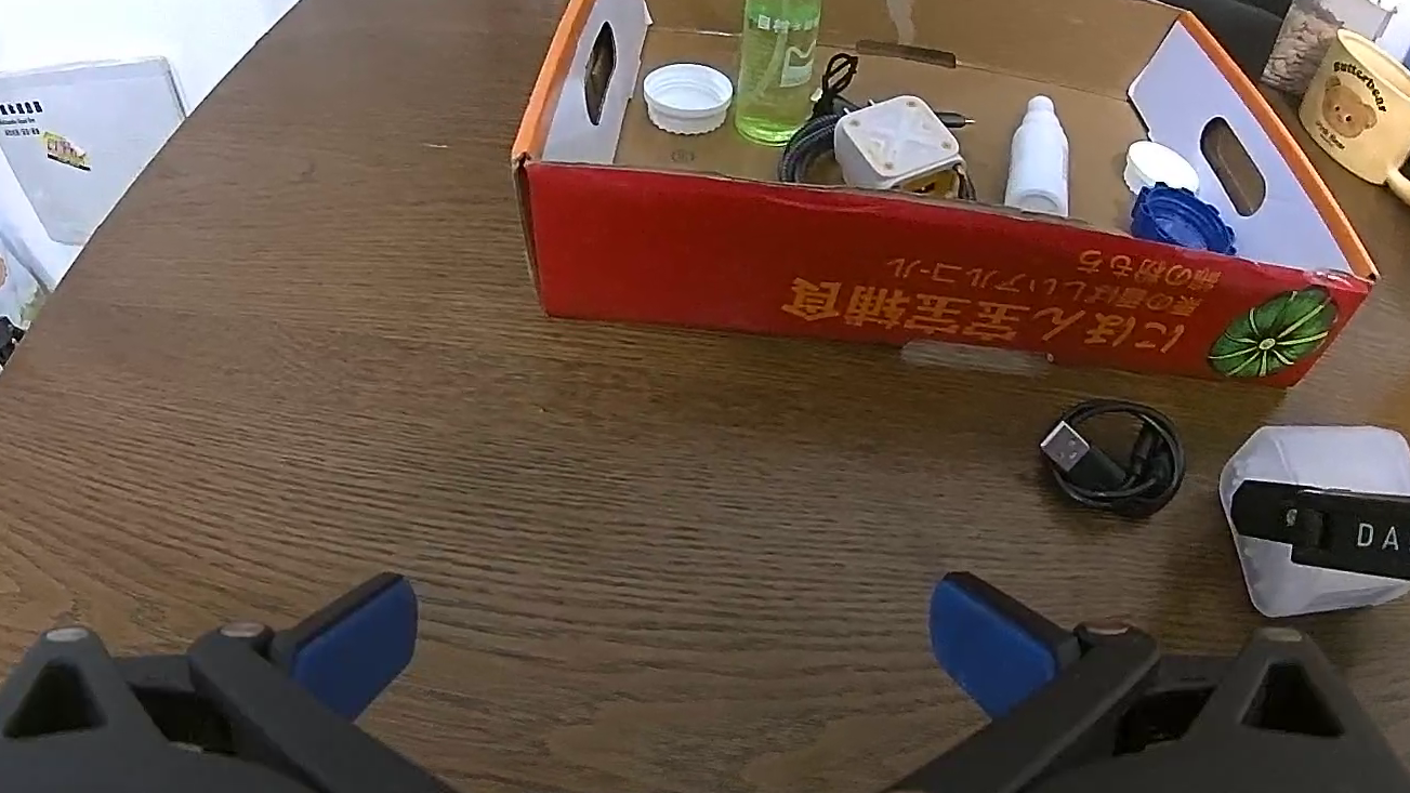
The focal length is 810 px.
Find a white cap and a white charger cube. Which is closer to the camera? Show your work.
White cap: at (686, 95), depth ≈ 35.4 cm
White charger cube: at (897, 144), depth ≈ 30.5 cm
Comparison: 30.5 < 35.4
Closer to the camera: white charger cube
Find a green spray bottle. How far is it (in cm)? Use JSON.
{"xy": [781, 34], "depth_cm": 31.0}
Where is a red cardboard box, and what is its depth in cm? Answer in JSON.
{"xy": [897, 272], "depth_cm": 25.2}
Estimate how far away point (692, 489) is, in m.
0.25
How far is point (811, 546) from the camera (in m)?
0.24
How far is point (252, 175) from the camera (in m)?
0.34
